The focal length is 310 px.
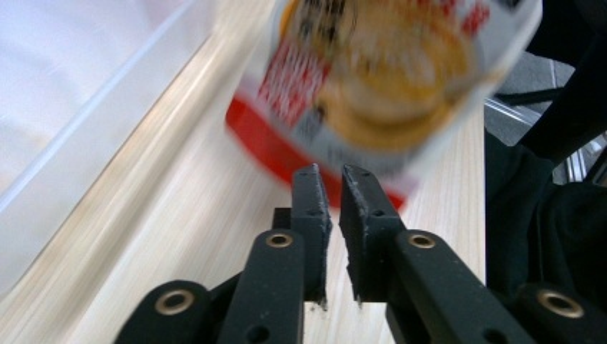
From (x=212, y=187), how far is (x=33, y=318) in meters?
0.09

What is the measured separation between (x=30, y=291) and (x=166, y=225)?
0.190 ft

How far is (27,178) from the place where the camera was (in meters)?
0.10

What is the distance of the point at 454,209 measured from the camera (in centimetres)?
20.1

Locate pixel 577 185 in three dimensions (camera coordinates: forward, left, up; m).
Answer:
(0.294, -0.262, -0.013)

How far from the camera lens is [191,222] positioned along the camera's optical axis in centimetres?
16.0

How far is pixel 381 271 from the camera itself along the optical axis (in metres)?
0.07

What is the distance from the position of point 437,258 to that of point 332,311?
10.7 cm

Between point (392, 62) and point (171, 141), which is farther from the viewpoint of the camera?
point (171, 141)

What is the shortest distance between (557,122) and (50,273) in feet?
1.36

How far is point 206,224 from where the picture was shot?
161mm

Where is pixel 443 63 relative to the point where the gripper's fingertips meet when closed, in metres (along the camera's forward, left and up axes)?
(0.012, -0.047, 0.052)

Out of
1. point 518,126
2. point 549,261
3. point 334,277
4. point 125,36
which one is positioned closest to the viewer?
point 334,277

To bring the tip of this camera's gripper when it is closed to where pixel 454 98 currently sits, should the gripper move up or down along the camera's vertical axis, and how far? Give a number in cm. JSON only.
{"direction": "up", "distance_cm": 3.8}

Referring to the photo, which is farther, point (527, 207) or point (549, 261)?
point (527, 207)

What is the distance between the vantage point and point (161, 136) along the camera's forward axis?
179 mm

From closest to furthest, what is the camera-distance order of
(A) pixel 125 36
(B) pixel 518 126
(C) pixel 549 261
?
(A) pixel 125 36
(C) pixel 549 261
(B) pixel 518 126

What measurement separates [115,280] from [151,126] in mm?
86

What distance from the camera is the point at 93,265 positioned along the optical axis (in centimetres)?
14.0

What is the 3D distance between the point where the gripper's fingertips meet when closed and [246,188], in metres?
0.07

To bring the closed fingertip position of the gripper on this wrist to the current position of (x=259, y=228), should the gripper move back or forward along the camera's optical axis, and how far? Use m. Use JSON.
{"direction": "forward", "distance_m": 0.053}

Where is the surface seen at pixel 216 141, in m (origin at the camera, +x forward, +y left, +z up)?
(0.186, 0.052, 0.019)

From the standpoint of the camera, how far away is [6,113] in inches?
5.73

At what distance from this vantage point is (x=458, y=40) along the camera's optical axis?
0.12m

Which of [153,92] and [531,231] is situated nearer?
[153,92]

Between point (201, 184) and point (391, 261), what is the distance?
0.13 m

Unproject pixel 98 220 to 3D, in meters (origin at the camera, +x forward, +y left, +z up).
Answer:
(0.150, 0.100, -0.023)
